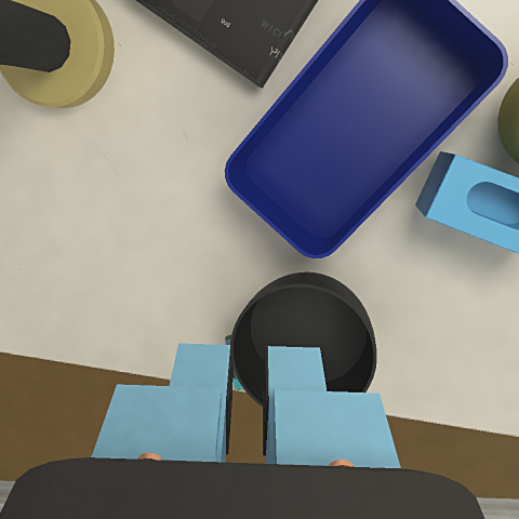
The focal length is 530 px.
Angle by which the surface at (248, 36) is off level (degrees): 0
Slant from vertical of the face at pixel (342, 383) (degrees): 9
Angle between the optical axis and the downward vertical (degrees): 16
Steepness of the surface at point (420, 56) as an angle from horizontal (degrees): 0
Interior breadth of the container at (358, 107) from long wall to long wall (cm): 8.6
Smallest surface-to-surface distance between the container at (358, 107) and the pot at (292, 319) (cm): 2.0
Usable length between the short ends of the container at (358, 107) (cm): 16.0
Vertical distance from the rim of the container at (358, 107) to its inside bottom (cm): 5.9
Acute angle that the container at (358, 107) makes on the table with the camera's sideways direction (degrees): 49
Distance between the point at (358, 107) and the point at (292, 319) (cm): 16.4
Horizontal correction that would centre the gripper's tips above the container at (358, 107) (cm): 7.6
